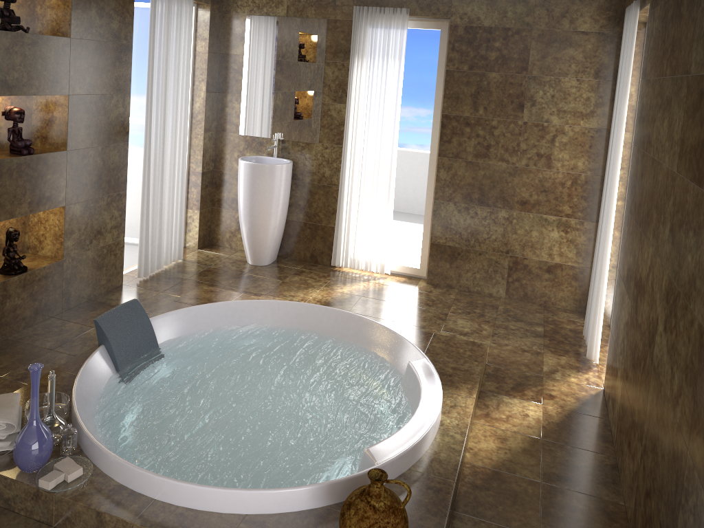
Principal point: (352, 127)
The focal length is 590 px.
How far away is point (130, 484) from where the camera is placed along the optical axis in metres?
2.18

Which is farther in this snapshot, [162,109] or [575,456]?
[162,109]

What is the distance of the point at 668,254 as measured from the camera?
7.12ft

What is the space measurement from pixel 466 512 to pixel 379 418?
1.94 feet

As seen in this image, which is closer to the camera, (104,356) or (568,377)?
(104,356)

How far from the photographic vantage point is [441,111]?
4935mm

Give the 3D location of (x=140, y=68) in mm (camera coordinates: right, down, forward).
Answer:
(-1897, -529, 5332)

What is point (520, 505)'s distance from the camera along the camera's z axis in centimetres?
242

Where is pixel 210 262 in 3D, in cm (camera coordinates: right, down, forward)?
(-121, 115, 508)

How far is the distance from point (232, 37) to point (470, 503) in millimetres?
4081

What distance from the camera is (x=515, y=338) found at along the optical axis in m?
4.01

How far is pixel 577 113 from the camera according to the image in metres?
4.50

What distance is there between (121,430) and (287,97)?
311cm

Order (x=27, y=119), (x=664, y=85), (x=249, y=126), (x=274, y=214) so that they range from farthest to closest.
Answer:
(x=249, y=126) → (x=274, y=214) → (x=27, y=119) → (x=664, y=85)

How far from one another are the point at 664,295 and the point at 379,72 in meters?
3.12

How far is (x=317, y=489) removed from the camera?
7.05ft

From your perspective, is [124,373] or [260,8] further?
[260,8]

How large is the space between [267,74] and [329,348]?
2588 millimetres

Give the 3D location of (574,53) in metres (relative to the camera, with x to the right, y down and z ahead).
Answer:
(1.68, -0.55, 4.48)

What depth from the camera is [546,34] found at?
453 cm

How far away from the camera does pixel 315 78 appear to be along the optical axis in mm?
5133

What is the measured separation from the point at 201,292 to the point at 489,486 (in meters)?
2.28

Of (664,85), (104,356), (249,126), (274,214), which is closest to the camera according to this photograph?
(664,85)
